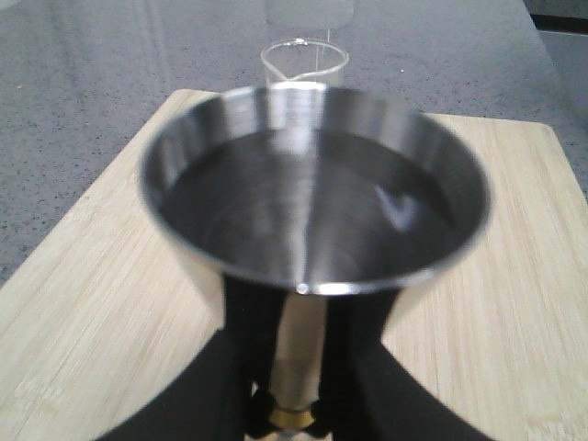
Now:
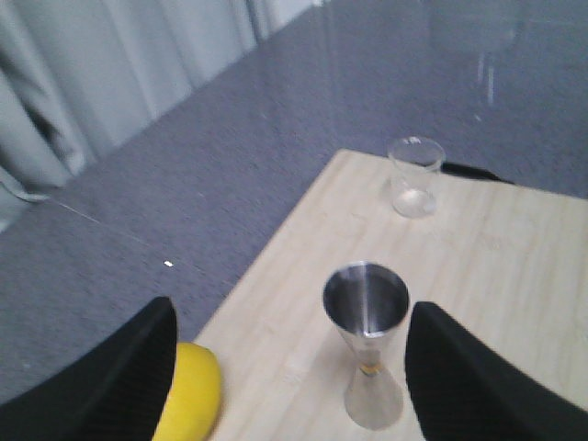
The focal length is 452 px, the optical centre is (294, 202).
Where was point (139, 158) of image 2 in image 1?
out of view
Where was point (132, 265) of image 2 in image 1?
out of view
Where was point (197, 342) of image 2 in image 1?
out of view
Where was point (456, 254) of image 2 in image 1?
hidden
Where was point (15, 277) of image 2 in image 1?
out of view
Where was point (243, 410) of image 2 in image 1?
out of view
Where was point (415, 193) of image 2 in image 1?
hidden
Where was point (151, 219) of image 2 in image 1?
out of view
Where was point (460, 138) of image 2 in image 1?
hidden
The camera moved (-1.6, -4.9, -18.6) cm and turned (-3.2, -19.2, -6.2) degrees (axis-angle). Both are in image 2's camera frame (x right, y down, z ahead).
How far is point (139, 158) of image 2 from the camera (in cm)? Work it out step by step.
In image 1: out of view, so can't triangulate
Depth by eye ≈ 62.2 cm
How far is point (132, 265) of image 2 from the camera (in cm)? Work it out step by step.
In image 1: out of view, so can't triangulate
Depth by eye ≈ 47.3 cm
